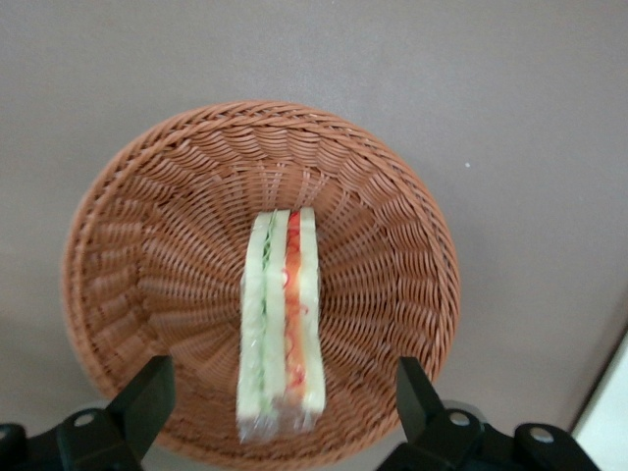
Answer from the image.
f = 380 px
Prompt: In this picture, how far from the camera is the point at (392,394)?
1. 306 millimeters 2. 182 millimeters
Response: 1

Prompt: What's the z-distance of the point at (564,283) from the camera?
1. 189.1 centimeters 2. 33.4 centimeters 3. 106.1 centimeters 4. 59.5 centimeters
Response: 2

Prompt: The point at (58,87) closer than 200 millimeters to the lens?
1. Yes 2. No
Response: 2

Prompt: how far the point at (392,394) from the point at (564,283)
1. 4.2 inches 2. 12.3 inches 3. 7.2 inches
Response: 3

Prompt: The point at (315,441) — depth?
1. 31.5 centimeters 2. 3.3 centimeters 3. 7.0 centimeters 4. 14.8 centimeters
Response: 1

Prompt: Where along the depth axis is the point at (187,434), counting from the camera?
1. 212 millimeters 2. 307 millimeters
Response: 2

